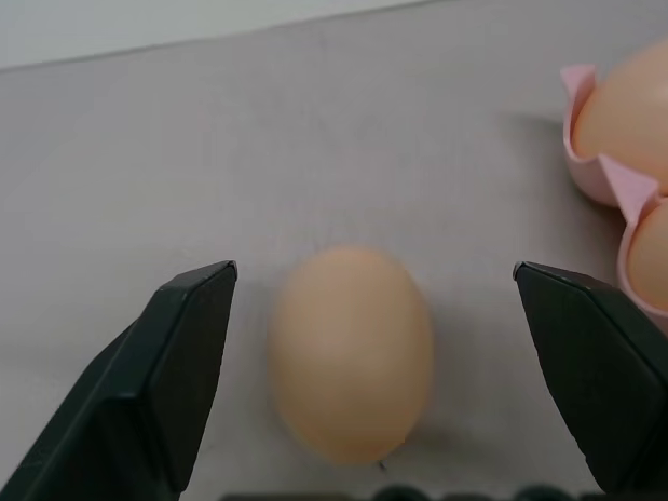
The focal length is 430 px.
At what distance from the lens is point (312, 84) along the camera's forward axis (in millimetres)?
159

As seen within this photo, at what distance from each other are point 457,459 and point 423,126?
0.353 ft

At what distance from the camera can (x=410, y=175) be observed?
14.2 cm

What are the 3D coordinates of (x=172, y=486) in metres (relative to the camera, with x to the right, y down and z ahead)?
(-0.026, 0.038, 0.067)

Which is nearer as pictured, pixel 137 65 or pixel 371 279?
pixel 371 279

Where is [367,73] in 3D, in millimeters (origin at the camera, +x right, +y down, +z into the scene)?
(13, -68, 163)

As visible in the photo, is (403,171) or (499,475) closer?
(499,475)

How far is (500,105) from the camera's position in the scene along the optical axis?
0.515ft

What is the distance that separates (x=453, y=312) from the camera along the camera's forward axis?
0.380ft

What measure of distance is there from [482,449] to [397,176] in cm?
8.5

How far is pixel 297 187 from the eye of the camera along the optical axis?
5.43 inches

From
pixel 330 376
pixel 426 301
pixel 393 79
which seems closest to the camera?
pixel 330 376

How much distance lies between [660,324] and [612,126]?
0.056 metres

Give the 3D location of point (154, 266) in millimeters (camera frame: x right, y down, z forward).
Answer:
(-51, 4, 122)

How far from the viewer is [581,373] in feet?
0.246

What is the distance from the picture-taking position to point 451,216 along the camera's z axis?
0.134m

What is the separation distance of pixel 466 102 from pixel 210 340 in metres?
0.127

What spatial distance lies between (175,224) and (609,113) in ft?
0.428

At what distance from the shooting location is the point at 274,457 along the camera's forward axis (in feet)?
0.312

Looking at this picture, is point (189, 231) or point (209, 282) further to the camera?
point (189, 231)

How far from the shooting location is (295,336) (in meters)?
0.087

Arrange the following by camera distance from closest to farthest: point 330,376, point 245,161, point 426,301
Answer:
point 330,376
point 426,301
point 245,161

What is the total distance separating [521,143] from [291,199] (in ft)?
0.273
